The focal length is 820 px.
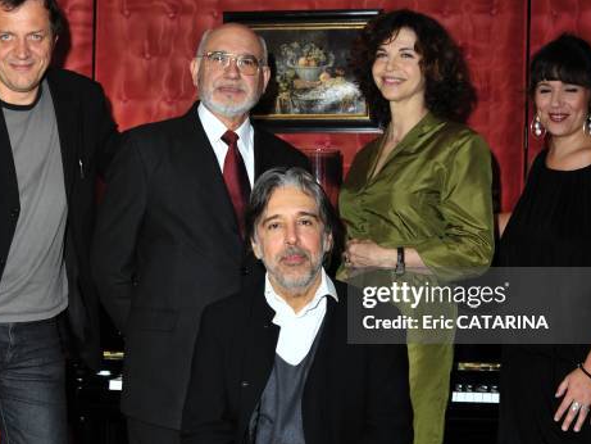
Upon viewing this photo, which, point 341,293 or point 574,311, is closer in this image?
point 341,293

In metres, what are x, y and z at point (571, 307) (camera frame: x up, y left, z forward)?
(-0.28, -0.90, 2.69)

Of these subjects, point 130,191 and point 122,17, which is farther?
point 122,17

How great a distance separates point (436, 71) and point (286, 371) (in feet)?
3.67

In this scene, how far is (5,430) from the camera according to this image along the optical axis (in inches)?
100

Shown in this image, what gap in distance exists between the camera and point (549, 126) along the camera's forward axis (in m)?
2.81

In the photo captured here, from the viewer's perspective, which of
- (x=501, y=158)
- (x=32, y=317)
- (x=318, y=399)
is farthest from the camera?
(x=501, y=158)

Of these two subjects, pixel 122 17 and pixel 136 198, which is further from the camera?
pixel 122 17

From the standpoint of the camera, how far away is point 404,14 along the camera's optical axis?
2.69 metres

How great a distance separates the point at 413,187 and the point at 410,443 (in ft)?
2.53

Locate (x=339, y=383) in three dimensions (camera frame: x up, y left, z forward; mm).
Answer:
(-414, -112, 2114)

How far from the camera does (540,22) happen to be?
12.1 feet

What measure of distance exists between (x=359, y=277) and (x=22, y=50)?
4.05ft

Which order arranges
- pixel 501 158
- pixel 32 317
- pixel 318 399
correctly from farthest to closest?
pixel 501 158, pixel 32 317, pixel 318 399

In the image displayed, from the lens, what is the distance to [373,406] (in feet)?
6.96

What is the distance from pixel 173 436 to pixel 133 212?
663 millimetres

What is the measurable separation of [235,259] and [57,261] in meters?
0.59

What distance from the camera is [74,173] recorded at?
2.54 m

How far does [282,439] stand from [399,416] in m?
0.31

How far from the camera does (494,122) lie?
379 centimetres

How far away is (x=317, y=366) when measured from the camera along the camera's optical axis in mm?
2099

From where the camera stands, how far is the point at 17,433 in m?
2.53

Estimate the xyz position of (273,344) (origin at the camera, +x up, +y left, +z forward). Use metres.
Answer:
(-0.32, 0.06, 2.12)
